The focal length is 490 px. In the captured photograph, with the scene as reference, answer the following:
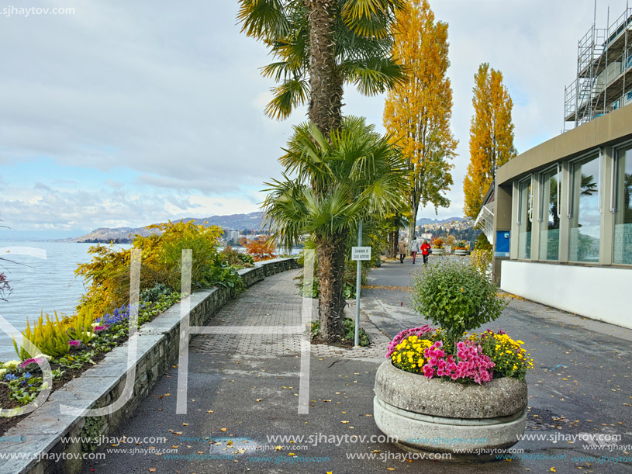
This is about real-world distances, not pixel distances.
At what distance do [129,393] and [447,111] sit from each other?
3149cm

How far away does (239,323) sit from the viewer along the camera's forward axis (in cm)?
980

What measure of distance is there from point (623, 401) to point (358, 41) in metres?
8.09

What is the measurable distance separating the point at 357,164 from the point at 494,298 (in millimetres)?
3638

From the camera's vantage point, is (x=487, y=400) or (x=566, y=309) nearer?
(x=487, y=400)

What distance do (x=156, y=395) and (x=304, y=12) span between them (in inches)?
310

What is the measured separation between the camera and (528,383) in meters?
6.03

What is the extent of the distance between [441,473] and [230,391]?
2.67m

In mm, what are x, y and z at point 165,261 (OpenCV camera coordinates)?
(-3136, 517, 10192)

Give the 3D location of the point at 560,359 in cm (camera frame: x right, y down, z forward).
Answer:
(369, 185, 737)

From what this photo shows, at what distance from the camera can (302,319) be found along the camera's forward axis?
34.6 feet

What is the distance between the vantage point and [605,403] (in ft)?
17.6

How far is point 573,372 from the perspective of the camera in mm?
6612

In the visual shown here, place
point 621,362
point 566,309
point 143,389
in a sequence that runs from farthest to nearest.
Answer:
1. point 566,309
2. point 621,362
3. point 143,389

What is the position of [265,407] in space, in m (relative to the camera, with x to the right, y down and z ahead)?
(-0.51, 1.74, 4.99)

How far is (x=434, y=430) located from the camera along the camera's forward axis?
3.80 metres

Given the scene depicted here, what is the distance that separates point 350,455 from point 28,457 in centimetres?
228

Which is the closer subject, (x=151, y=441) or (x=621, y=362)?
(x=151, y=441)

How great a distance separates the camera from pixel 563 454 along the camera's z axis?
3.97 metres

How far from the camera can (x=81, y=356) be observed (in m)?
4.94

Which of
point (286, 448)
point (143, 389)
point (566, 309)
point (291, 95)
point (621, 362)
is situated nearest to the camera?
point (286, 448)

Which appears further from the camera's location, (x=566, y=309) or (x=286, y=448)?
(x=566, y=309)

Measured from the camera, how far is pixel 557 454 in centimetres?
399
